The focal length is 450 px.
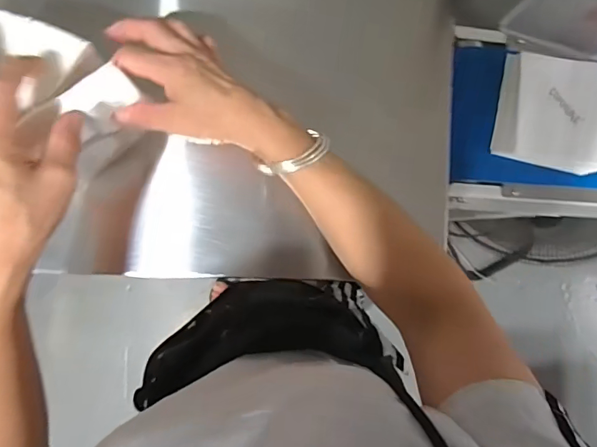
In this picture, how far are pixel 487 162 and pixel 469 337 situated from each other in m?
0.26

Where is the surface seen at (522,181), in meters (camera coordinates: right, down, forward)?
(0.259, -0.049, 0.493)

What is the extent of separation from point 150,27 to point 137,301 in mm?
1101

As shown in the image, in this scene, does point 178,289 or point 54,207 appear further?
point 178,289

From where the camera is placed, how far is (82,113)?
1.176ft

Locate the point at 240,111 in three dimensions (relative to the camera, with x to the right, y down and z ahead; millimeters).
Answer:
(-44, -91, 369)

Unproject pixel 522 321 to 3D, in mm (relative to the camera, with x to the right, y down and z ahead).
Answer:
(765, 331, 1464)

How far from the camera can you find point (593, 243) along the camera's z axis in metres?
1.24

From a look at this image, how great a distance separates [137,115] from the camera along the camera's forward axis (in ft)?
1.30

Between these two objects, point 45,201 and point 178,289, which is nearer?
point 45,201

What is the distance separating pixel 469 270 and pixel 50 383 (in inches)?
47.99

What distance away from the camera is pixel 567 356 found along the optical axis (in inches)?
56.08

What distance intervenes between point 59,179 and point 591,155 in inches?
20.03

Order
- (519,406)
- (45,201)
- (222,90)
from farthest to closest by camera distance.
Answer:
(222,90) > (45,201) > (519,406)

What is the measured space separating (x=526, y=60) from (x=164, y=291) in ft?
3.87

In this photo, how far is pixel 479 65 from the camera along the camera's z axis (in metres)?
0.50

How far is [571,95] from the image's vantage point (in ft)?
1.56

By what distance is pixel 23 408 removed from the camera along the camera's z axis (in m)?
0.34

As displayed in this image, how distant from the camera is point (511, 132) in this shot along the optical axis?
0.48m

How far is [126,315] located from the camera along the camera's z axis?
1.36 metres

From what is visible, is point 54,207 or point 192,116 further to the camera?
point 192,116

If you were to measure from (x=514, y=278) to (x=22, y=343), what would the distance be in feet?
4.66

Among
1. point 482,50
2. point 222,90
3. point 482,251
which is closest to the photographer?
point 222,90
